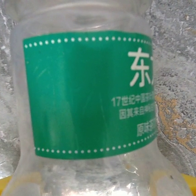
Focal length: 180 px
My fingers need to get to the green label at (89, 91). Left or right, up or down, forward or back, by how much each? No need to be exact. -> 0 cm to the left, then 5 cm up, then 1 cm back.
